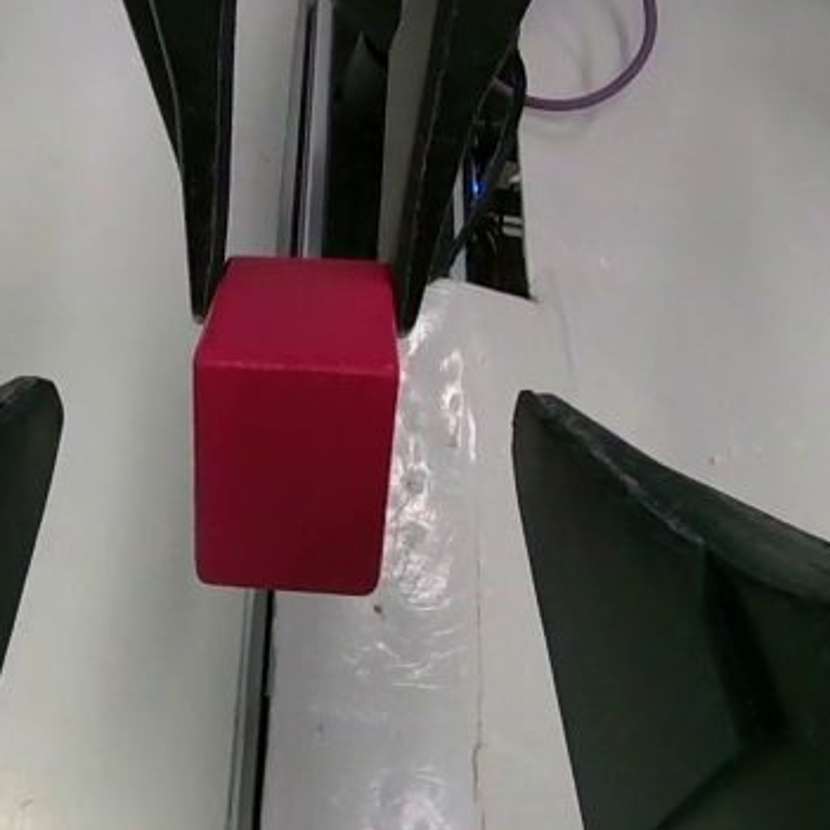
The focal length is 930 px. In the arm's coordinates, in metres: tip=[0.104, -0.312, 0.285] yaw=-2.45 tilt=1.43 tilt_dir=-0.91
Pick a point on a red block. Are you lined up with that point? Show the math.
Red block: pixel (299, 367)
Going straight down, the gripper lands at: (279, 407)
Gap right in the picture ≈ 0.001 m
Gap up in the picture ≈ 0.000 m
Picture right, in the arm's axes = (cos(yaw), sin(yaw)) = (cos(-2.45), sin(-2.45)) = (-0.770, -0.638)
Picture up, in the arm's axes = (-sin(yaw), cos(yaw)) = (0.638, -0.770)
Move = gap right · picture right + gap up · picture up = 0.001 · (-0.770, -0.638) + 0.000 · (0.638, -0.770) = (-0.001, -0.001) m
New position = tip + move = (0.104, -0.312) + (-0.001, -0.001) = (0.103, -0.313) m
Distance to move = √((-0.001)² + (-0.001)²) = 0.001 m
Lined up (within 0.02 m)? 0.001 < 0.02, so yes
